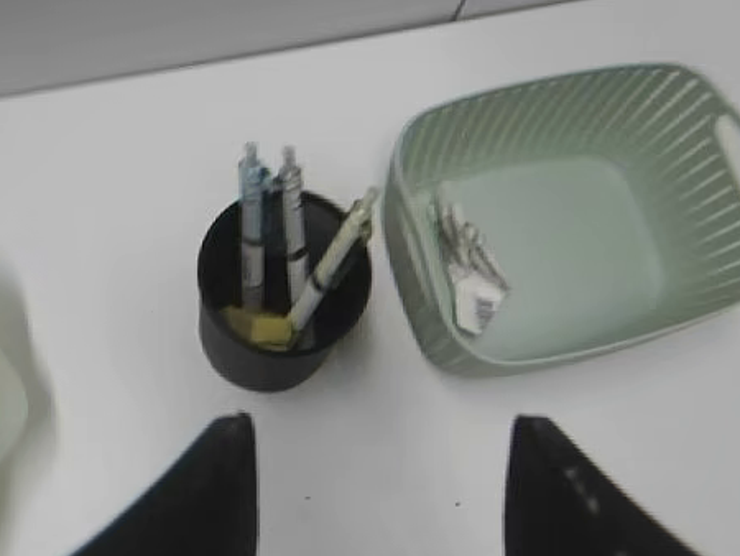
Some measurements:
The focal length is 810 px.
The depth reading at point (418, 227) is 39.9 cm.
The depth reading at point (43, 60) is 45.2 cm.
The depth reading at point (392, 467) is 45.8 cm.
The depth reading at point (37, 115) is 47.5 cm.
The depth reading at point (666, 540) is 8.6 cm.
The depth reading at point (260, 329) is 40.7 cm.
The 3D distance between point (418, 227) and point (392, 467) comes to 14.4 cm.
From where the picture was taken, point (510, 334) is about 49.4 cm away.
